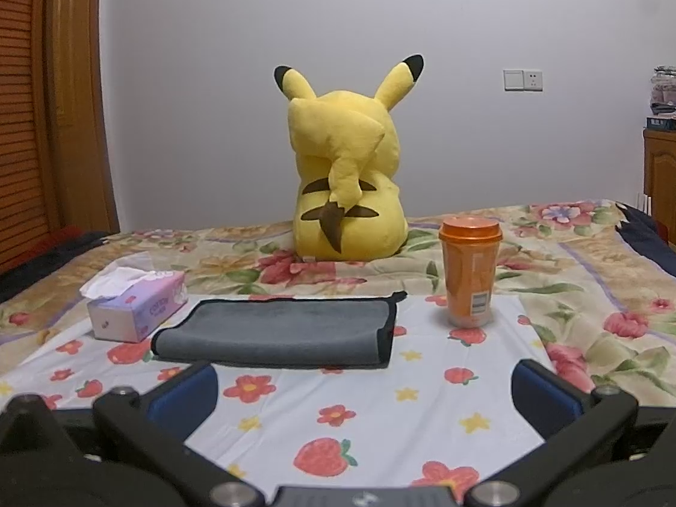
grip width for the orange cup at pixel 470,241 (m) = 0.06
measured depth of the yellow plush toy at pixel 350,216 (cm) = 87
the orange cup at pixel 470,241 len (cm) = 14
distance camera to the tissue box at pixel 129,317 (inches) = 21
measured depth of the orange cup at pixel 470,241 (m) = 0.53
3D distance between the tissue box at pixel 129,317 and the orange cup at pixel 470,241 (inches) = 18
